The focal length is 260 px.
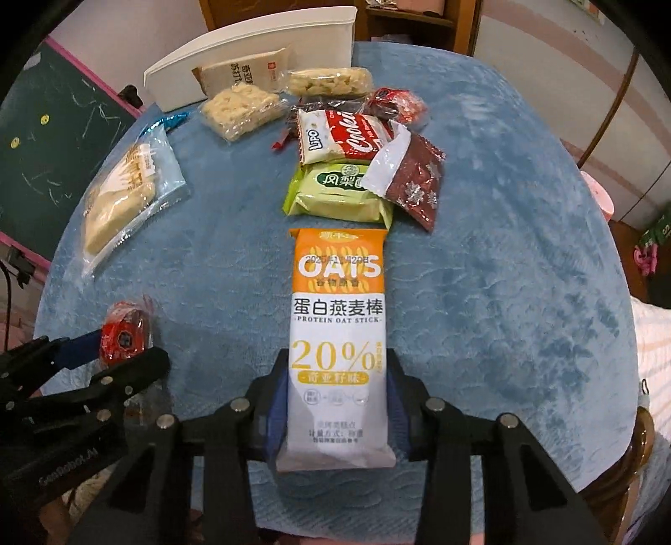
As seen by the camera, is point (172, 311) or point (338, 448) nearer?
point (338, 448)

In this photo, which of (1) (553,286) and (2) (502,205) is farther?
(2) (502,205)

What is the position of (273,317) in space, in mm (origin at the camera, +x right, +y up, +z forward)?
(-34, -16, 135)

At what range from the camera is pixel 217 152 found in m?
0.197

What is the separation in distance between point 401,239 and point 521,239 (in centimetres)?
9.0

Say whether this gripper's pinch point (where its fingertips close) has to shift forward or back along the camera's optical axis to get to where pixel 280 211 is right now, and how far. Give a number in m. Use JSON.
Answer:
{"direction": "forward", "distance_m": 0.033}

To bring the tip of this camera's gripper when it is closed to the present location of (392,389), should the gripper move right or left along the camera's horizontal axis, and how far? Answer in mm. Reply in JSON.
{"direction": "right", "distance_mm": 20}

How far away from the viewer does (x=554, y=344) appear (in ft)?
0.375

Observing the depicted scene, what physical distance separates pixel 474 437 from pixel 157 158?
12.30 inches

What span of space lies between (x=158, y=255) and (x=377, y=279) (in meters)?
0.160

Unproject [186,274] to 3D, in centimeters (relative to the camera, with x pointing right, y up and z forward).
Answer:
(-9.9, 0.9, 15.0)

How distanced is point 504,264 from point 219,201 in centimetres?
20.3

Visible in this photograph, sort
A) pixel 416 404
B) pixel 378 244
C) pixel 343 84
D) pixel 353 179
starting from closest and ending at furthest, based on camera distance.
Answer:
pixel 416 404 < pixel 378 244 < pixel 353 179 < pixel 343 84

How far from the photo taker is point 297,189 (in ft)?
0.490

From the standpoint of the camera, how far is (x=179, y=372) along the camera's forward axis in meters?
0.126

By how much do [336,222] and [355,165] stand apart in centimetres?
4.2

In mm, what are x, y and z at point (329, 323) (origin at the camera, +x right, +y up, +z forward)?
(-3, -15, 109)

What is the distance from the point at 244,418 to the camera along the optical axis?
0.231 feet

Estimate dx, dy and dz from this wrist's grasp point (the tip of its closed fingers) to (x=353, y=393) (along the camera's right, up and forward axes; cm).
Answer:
(0.6, -0.6, -3.2)

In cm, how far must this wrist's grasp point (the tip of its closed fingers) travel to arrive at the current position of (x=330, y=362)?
2.7

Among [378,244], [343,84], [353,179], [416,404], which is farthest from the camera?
[343,84]

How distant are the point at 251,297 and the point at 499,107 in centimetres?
35.2

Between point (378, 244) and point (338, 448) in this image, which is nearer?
point (338, 448)

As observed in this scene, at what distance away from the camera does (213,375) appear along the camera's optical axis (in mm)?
125

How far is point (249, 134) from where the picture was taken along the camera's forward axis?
0.202m

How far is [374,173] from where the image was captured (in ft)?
0.447

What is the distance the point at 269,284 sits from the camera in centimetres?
14.3
